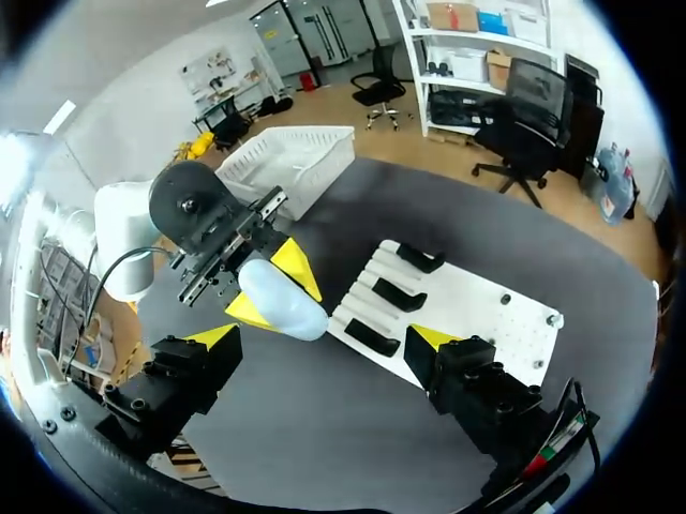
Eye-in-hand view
Q1. What's the distance to the spot at pixel (317, 278) from the camera position?
A1. Measured from the camera, the spot at pixel (317, 278) is 0.343 m away.

Q2. What's the distance to the spot at pixel (184, 112) from the camera position?
A2. Measured from the camera, the spot at pixel (184, 112) is 2.796 m away.

Q3. What's the distance to the spot at pixel (313, 80) from the camera position?
A3. Measured from the camera, the spot at pixel (313, 80) is 3.616 m away.

Q4. What's the distance to the spot at pixel (481, 254) from the camera position?
A4. Measured from the camera, the spot at pixel (481, 254) is 0.273 m away.

Q5. What's the distance to the spot at pixel (190, 149) from the camera position?
A5. Measured from the camera, the spot at pixel (190, 149) is 2.367 m away.

